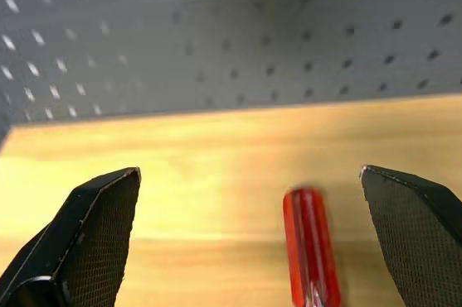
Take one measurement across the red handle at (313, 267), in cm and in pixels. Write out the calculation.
Physical span ≈ 2.5 cm
Opposite edges: (289, 270), (335, 265)
Span in pixels = √((335 − 289)² + (270 − 265)²) = 46 px
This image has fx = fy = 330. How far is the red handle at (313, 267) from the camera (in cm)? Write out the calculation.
Distance from the camera = focal length × physical span ÷ span in pixels = 330 × 2.5 ÷ 46 = 17.9 cm
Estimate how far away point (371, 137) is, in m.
0.217
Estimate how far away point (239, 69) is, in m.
0.239
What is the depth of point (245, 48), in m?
0.224
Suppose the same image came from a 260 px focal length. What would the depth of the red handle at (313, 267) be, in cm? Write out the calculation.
Distance from the camera = focal length × physical span ÷ span in pixels = 260 × 2.5 ÷ 46 = 14.1 cm
